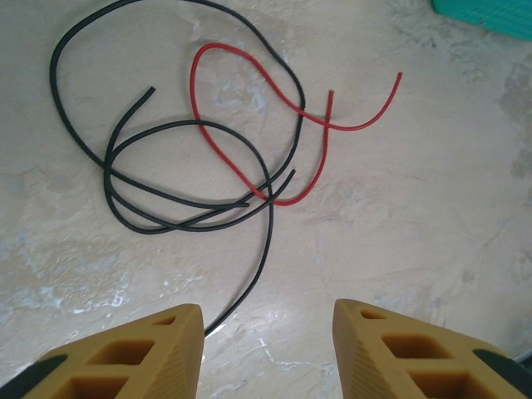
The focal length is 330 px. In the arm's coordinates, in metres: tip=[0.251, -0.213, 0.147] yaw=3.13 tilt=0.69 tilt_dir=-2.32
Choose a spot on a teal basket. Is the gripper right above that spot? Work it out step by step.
Teal basket: pixel (509, 17)
Where the gripper would land: (166, 256)
Error right in the picture: about 0.314 m
Error up in the picture: about 0.222 m
Picture right, in the arm's axes = (cos(yaw), sin(yaw)) = (cos(3.13), sin(3.13)) = (-1.000, 0.012)
Picture up, in the arm's axes = (-sin(yaw), cos(yaw)) = (-0.012, -1.000)
Move = error right * picture right + error up * picture up = 0.314 * (-1.000, 0.012) + 0.222 * (-0.012, -1.000) = (-0.317, -0.218) m
New position = tip + move = (0.251, -0.213) + (-0.317, -0.218) = (-0.066, -0.431) m
Length of the move = sqrt((-0.317)^2 + (-0.218)^2) = 0.385 m
Lined up (within 0.02 m)? 0.385 >= 0.02, so no
